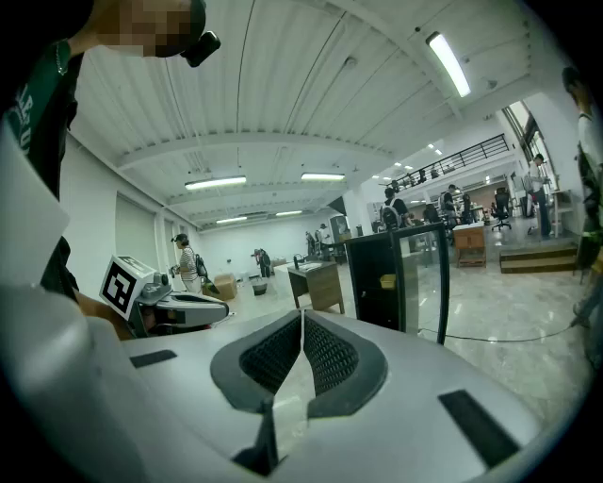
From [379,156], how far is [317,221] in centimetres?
327.7

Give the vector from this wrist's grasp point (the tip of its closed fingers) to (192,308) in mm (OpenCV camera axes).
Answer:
(-143, 38, 51)

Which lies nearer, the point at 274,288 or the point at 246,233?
the point at 274,288

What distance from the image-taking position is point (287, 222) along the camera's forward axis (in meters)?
5.470

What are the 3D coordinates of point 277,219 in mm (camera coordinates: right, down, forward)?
(-930, -840, 5362)

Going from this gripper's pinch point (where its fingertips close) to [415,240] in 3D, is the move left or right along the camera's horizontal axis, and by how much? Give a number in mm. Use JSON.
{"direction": "right", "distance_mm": 661}

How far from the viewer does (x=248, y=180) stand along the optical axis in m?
3.315

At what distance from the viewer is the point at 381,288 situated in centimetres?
92.1

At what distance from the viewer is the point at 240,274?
5162 mm

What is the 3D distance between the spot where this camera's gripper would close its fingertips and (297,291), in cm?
242.5

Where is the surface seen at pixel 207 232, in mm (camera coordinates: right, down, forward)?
(-3635, -340, 4936)

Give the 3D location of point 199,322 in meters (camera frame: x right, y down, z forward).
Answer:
(-0.145, 0.114, 0.161)

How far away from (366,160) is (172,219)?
231.50 inches

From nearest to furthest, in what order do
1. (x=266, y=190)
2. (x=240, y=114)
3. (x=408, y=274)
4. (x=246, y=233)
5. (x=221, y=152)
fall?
(x=408, y=274), (x=240, y=114), (x=221, y=152), (x=266, y=190), (x=246, y=233)

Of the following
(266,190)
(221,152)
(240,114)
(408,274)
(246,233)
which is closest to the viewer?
(408,274)

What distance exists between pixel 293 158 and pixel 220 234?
4.010 m

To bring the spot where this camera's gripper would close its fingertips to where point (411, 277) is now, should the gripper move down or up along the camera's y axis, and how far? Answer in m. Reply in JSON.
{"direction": "down", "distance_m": 0.163}

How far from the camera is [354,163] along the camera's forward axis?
3437 mm

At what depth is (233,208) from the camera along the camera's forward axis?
4.875 m

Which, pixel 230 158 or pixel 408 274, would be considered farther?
pixel 230 158

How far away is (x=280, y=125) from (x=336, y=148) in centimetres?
115.3

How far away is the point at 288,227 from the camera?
5.465 meters

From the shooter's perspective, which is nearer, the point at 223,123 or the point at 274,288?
the point at 223,123

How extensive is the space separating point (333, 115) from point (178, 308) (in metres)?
2.685

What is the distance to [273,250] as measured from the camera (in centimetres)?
534.8

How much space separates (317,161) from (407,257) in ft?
10.218

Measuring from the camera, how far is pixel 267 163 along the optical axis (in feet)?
9.193
